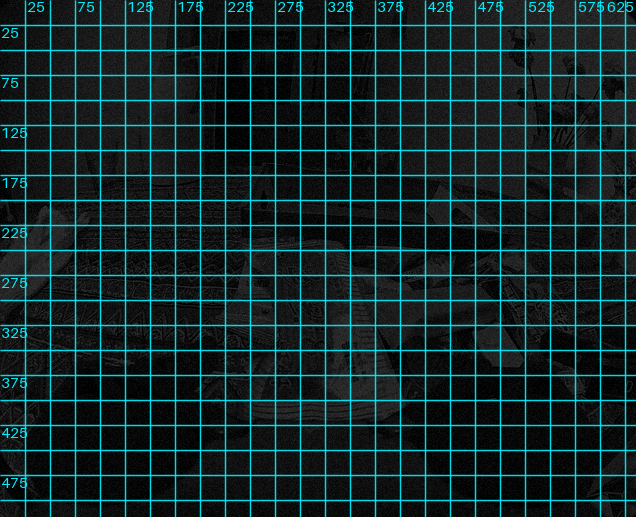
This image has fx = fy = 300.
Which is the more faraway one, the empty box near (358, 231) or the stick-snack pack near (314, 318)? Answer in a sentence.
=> It would be the empty box.
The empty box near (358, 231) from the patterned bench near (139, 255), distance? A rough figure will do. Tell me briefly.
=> 262 millimeters or so.
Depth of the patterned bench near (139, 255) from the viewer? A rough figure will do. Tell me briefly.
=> Close to 322 millimeters.
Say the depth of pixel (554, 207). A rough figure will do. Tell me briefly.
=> 661 millimeters or so.
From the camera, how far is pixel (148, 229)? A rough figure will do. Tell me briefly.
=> Around 385 millimeters.
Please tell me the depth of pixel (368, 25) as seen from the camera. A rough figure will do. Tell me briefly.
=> Roughly 2383 millimeters.
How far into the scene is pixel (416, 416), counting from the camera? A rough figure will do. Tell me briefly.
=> Around 62 millimeters.
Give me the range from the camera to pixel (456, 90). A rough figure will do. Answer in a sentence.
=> I'd estimate 1231 millimeters.
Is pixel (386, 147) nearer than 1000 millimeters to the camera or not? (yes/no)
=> No.
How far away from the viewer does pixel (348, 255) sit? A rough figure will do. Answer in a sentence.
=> The depth is 259 millimeters.
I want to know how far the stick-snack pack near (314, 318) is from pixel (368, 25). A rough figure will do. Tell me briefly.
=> Best guess: 3459 millimeters.
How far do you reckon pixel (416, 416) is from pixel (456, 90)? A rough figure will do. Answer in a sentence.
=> I'd say 1679 millimeters.
